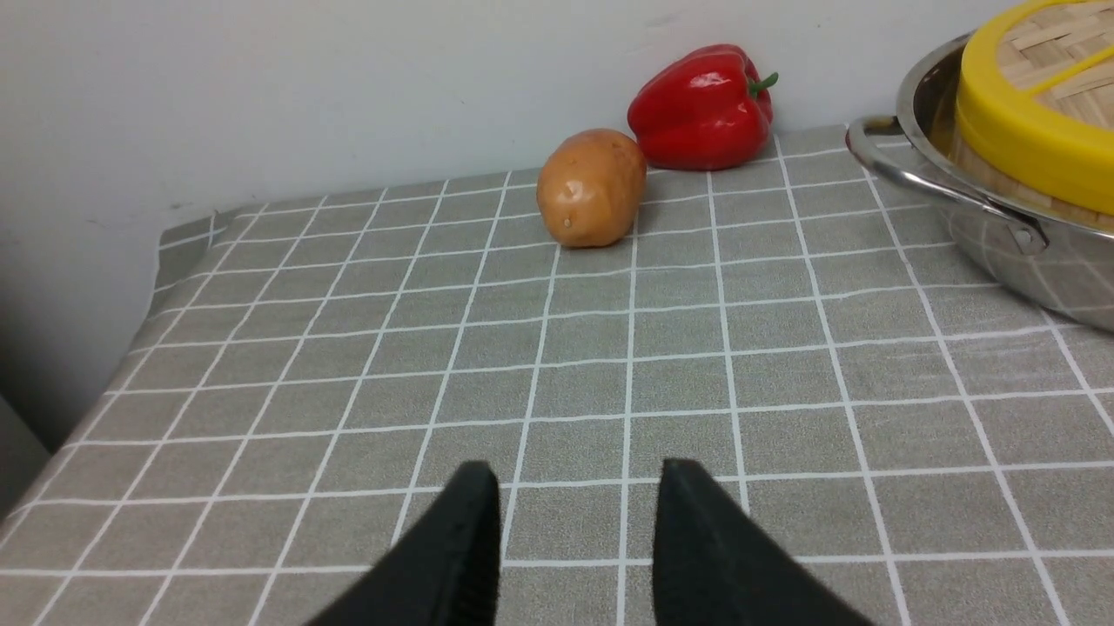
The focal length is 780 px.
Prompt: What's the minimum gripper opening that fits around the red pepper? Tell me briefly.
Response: The red pepper measures 9.3 centimetres across.

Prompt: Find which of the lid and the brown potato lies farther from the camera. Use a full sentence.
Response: Ranking the lid and the brown potato by depth, the farther comes out as the brown potato.

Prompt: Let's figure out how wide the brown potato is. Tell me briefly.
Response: The brown potato measures 6.4 centimetres across.

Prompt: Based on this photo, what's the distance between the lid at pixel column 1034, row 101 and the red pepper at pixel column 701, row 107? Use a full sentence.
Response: From the lid at pixel column 1034, row 101 to the red pepper at pixel column 701, row 107 it is 19.4 centimetres.

